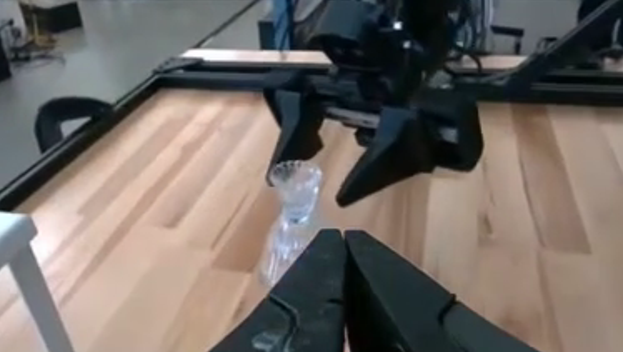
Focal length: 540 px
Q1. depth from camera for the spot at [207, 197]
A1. Measured from the camera, the spot at [207, 197] is 0.551 meters away.

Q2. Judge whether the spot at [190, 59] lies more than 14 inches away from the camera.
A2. yes

